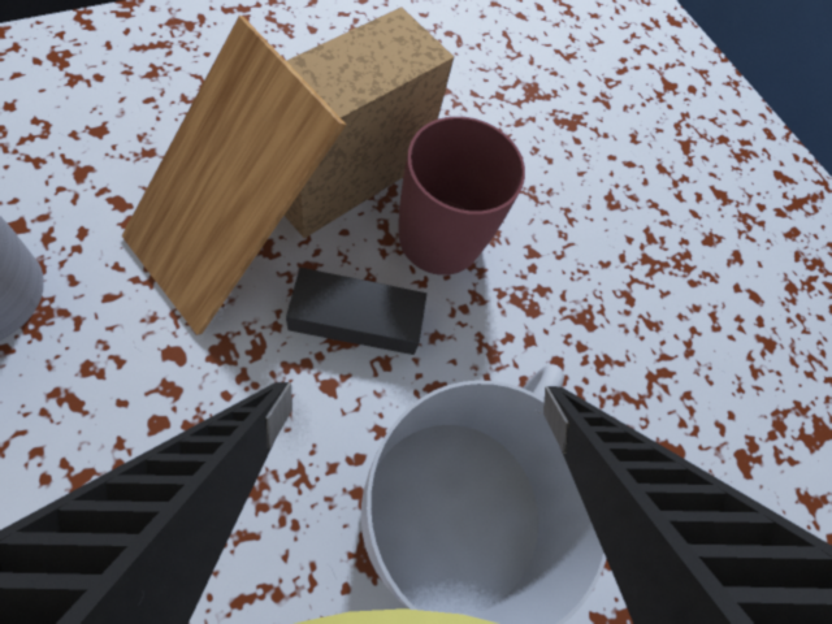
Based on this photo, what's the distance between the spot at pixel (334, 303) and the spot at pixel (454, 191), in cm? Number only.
11

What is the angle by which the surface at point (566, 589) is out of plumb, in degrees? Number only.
1

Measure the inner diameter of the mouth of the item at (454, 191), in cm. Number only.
6

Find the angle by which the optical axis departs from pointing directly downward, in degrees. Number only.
25

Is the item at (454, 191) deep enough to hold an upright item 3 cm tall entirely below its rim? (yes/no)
yes

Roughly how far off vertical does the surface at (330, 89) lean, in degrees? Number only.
90

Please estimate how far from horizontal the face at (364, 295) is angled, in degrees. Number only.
0

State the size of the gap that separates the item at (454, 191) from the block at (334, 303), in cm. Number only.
2

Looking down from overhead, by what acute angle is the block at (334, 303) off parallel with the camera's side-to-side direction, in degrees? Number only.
9

